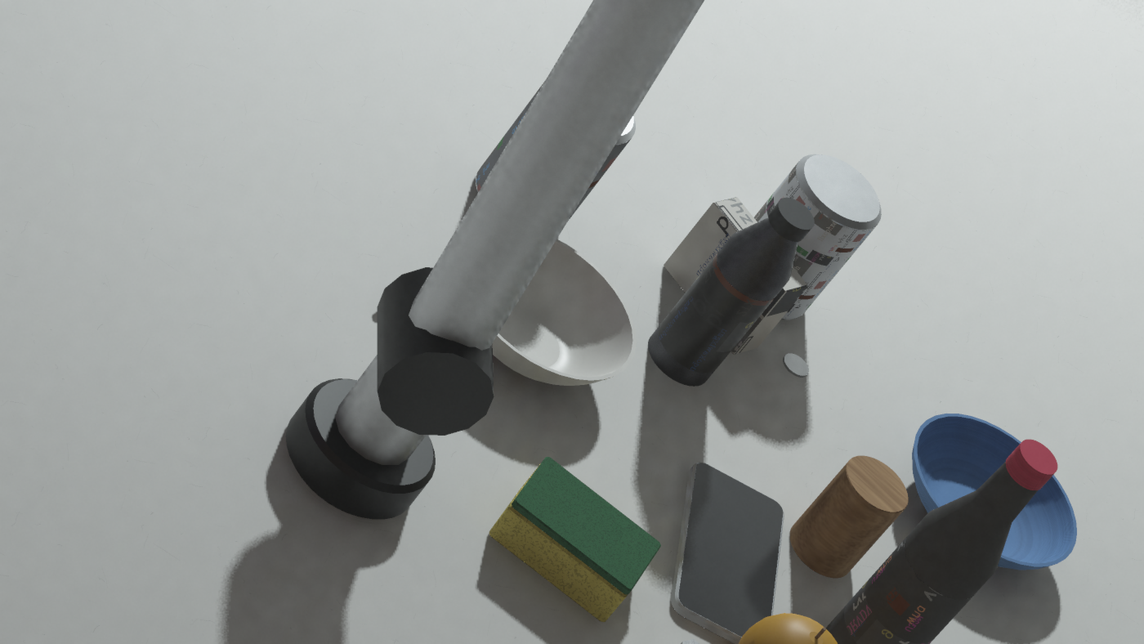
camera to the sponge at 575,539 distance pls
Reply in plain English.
That's 2.93m.
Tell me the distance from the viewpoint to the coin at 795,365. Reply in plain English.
About 3.26m from the camera.
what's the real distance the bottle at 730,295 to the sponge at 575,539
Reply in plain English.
0.27m or so.
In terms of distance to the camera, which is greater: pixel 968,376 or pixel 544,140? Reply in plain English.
That's pixel 968,376.
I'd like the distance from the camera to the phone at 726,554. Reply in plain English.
It's about 3.05m away.
